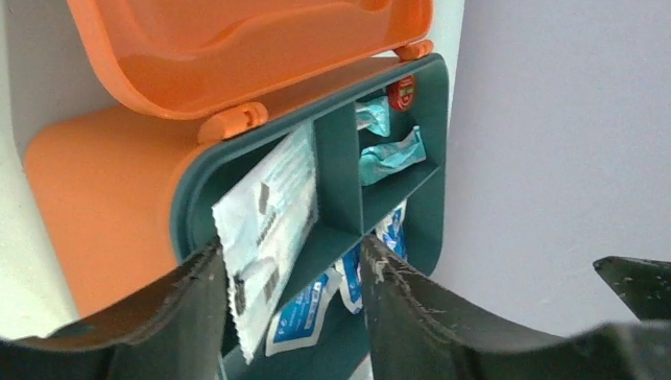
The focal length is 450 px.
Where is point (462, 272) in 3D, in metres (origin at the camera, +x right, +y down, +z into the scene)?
(0.210, 0.138, 0.767)

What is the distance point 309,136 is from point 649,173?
0.58 metres

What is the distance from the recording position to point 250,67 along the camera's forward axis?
16.7 centimetres

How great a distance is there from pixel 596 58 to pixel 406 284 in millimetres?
644

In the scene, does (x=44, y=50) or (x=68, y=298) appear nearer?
(x=44, y=50)

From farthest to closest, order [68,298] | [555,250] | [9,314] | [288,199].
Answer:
[555,250], [68,298], [9,314], [288,199]

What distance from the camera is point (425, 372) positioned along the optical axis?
0.08 metres

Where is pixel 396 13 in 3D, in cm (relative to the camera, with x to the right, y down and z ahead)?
(3.5, -10.3, 26.5)

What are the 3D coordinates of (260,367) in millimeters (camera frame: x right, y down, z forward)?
(-38, 89, 221)

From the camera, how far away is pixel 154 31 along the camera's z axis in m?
0.15

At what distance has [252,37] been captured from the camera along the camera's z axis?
17.6 cm

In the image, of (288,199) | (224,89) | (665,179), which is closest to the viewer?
(224,89)

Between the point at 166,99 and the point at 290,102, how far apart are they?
52mm

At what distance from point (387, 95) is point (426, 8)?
5.6 centimetres

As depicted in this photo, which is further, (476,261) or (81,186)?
(476,261)

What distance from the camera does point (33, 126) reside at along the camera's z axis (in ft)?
0.67

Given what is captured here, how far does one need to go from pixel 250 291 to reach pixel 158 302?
0.218 ft

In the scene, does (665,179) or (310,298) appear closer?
(310,298)

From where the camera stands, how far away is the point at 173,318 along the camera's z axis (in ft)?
0.27

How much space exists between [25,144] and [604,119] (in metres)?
0.67

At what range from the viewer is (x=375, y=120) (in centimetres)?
25.6

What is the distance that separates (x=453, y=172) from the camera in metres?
0.74

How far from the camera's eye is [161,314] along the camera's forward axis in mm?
82
